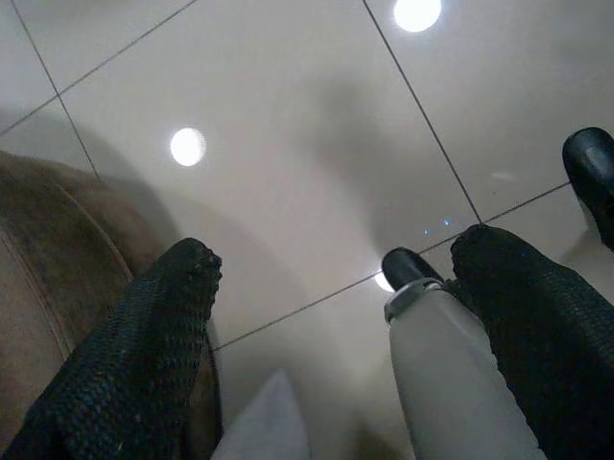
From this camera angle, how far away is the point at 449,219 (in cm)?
61.2

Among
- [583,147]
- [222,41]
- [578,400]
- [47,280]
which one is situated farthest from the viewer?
[222,41]

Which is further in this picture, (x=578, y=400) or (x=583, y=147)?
(x=583, y=147)

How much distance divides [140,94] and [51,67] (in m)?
0.189

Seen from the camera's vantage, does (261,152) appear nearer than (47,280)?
No

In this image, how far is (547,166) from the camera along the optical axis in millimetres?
584

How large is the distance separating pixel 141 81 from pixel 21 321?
0.459 meters

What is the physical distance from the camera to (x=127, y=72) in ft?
2.226

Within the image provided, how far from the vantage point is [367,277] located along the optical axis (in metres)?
0.641

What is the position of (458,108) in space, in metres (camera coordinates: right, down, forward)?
(0.227, -0.187, 0.597)

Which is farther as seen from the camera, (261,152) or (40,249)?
(261,152)

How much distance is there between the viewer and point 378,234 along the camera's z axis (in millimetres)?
631

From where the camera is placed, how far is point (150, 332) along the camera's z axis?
67mm

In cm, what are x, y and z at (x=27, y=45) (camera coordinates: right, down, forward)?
(-51.6, -33.8, 70.8)

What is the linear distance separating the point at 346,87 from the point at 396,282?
0.318 meters

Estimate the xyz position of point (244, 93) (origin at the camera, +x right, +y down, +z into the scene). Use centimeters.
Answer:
(-10.9, -22.6, 64.3)

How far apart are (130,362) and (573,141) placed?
66.7 cm

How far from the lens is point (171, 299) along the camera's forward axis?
0.246 feet

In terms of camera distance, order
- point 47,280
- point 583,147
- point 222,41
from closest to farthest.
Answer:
point 47,280 → point 583,147 → point 222,41

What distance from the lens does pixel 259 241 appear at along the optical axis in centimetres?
66.3

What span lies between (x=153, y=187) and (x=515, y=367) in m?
0.694

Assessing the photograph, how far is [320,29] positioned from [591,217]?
501 millimetres

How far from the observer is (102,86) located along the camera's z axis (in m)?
0.690
